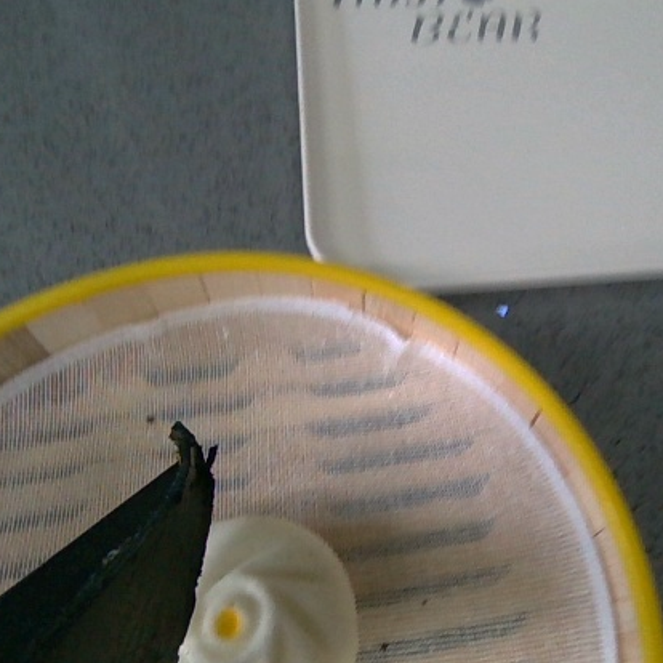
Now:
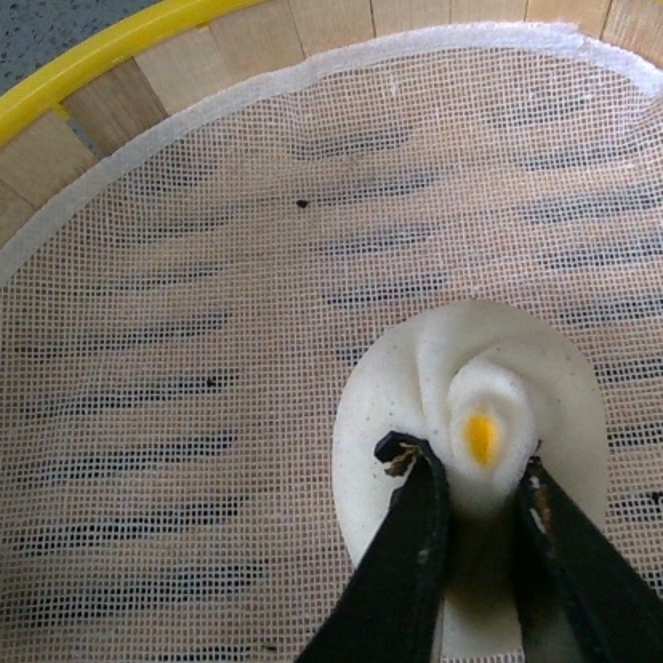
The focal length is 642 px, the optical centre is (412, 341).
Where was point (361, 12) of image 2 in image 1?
[197, 289]
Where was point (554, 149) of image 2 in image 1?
[340, 381]
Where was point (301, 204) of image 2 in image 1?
[149, 419]
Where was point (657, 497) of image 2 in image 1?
[385, 646]
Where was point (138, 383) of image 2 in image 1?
[4, 564]
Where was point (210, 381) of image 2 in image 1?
hidden
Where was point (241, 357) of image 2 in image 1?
hidden
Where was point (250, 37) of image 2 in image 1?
[114, 307]
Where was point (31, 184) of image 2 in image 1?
out of view
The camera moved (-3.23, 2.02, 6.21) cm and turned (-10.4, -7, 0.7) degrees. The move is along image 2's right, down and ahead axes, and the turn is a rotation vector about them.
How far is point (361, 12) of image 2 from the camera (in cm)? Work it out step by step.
Same point in image 1: (197, 289)
Lens distortion: small
Corrected for the turn = (197, 289) rotated by (10.4, 7, -0.7) degrees = (275, 174)
Disparity in y = 174 - 12 = 162 px
Pixels from centre = 174 - 341 = -167 px
Depth = (focal length * move down - pixels from centre * move ahead) / disparity = (642 * 2.02 - (-167) * 6.21) / 162 = (1296.84 - (-1037.07)) / 162 = 2333.91 / 162 = 14.4 cm
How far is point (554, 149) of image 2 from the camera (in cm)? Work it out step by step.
Same point in image 1: (340, 381)
Lens distortion: small
Corrected for the turn = (340, 381) rotated by (10.4, 7, -0.7) degrees = (419, 264)
Disparity in x = 419 - 554 = -135 px
Pixels from centre = 419 - 412 = 7 px
Depth = (focal length * move right - pixels from centre * move ahead) / disparity = (642 * (-3.23) - 7 * 6.21) / (-135) = (-2073.66 - 43.47) / (-135) = -2117.13 / (-135) = 15.7 cm
